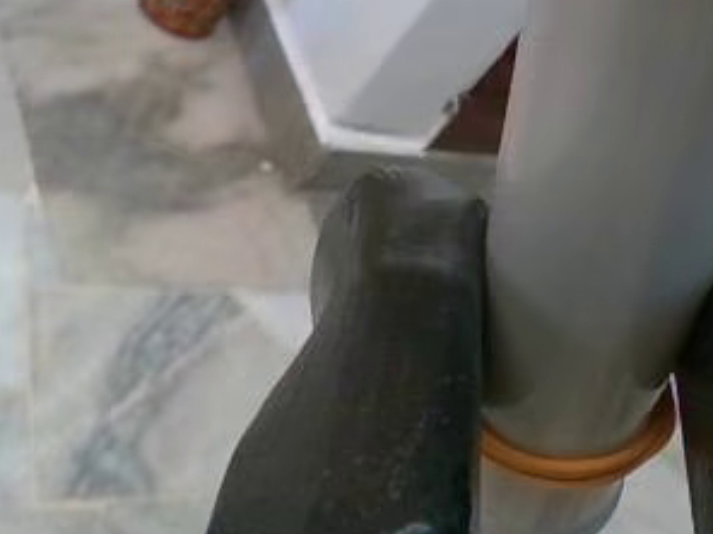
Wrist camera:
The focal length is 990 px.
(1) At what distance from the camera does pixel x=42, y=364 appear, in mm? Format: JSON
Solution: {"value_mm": 920}
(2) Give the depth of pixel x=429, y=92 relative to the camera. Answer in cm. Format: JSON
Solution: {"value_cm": 109.6}
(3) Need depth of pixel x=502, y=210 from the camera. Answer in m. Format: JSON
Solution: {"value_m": 0.078}
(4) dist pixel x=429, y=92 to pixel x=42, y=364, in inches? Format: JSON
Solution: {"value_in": 19.1}
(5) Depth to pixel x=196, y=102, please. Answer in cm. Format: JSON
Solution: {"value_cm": 117.0}
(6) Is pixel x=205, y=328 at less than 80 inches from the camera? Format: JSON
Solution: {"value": true}
